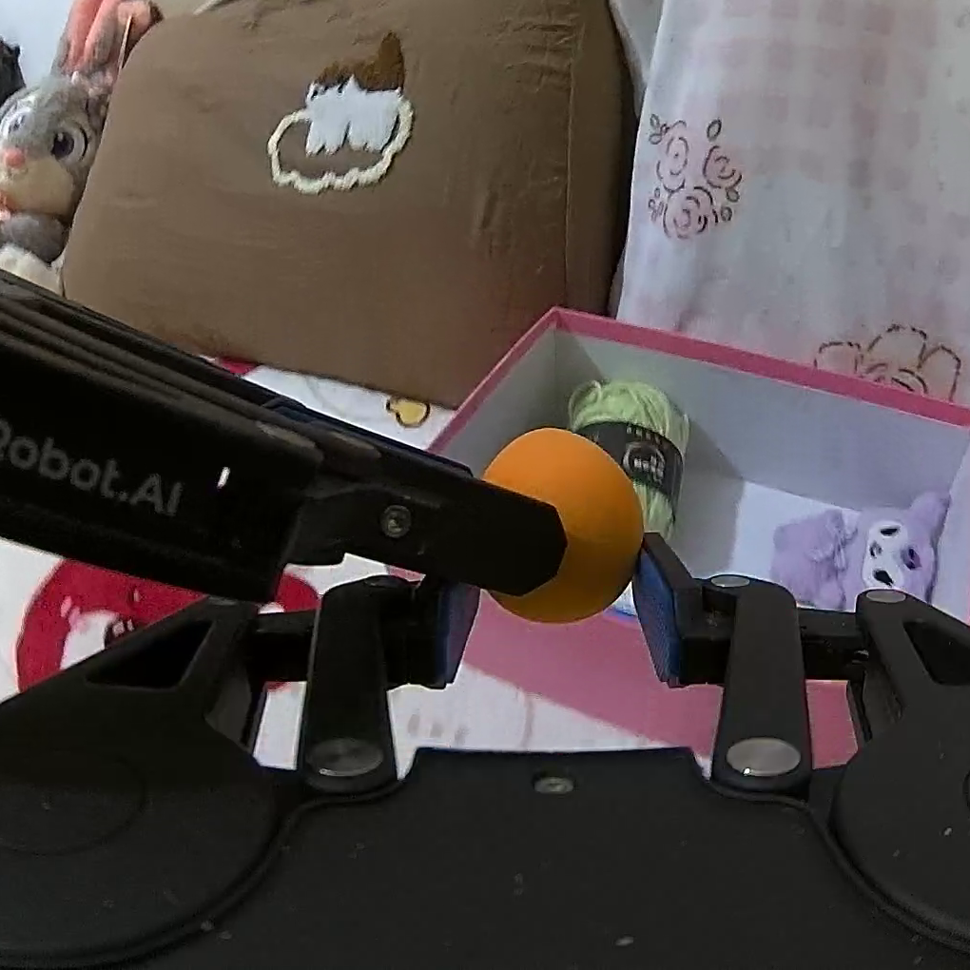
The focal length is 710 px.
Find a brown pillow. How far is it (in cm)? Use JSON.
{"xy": [443, 195], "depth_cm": 46.6}
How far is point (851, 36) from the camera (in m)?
0.33
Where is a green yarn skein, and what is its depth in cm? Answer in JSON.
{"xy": [644, 405], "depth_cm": 43.9}
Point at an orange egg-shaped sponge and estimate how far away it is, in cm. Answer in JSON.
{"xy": [554, 465], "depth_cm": 14.1}
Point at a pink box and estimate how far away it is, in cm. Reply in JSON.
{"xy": [786, 439], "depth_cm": 44.2}
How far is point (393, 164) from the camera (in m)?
0.48
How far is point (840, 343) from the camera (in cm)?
40.5
